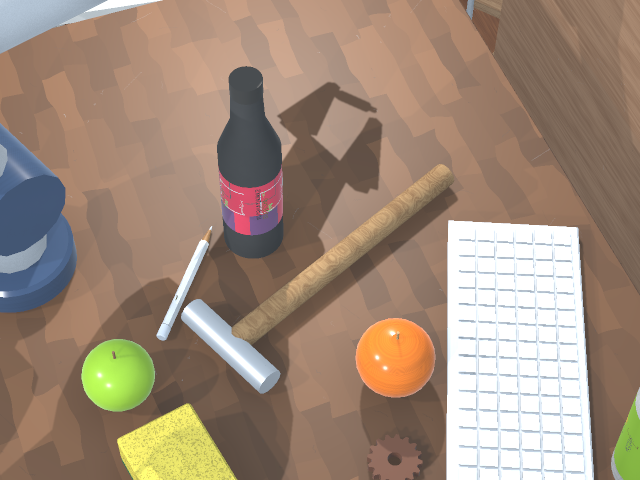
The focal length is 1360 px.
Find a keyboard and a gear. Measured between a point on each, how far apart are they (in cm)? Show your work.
Keyboard: at (516, 354), depth ≈ 127.6 cm
Gear: at (394, 450), depth ≈ 122.2 cm
Difference in the image plane ≈ 14.3 cm
Depth difference = 127.6 − 122.2 = 5.4 cm
Straight-line distance = √(difference in the image plane² + depth difference²) = √(14.3² + 5.4²) = 15.3 cm
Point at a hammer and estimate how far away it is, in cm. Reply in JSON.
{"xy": [306, 285], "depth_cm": 130.7}
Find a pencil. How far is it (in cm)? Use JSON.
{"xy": [184, 287], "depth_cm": 132.2}
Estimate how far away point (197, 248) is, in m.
1.35
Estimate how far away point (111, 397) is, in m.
1.21
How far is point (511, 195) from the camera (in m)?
1.40
